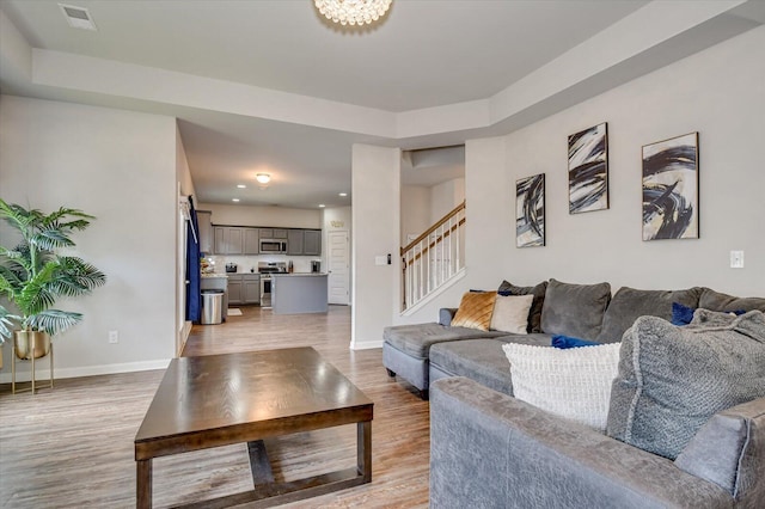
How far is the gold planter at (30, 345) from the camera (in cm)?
326.6
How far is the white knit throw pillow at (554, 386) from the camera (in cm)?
113.8
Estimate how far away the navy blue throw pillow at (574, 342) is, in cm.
135.8
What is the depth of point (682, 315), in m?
2.191
